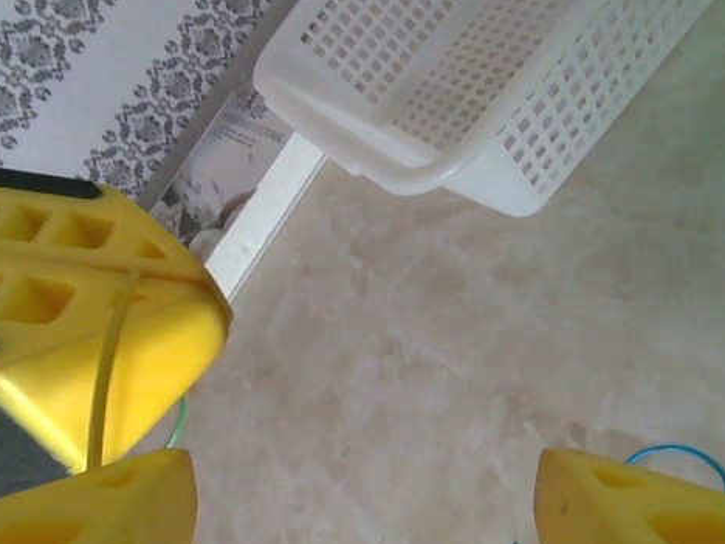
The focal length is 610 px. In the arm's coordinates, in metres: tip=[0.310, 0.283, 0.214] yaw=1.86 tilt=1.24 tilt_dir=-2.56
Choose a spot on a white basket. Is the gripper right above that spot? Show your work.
White basket: pixel (487, 58)
Where the gripper would land: below the image
Offset right in the image ≈ -0.031 m
Offset up in the image ≈ 0.356 m
Image right, in the arm's axes = (cos(yaw), sin(yaw)) = (cos(1.86), sin(1.86)) = (-0.285, 0.958)
Image up, in the arm's axes = (-sin(yaw), cos(yaw)) = (-0.958, -0.285)
Move = offset right × image right + offset up × image up = -0.031 × (-0.285, 0.958) + 0.356 × (-0.958, -0.285) = (-0.332, -0.131) m
Goal = tip + move = (0.310, 0.283) + (-0.332, -0.131) = (-0.022, 0.152) m
Length of the move = √((-0.332)² + (-0.131)²) = 0.357 m
Lined up (within 0.02 m)? 0.357 ≥ 0.02, so no
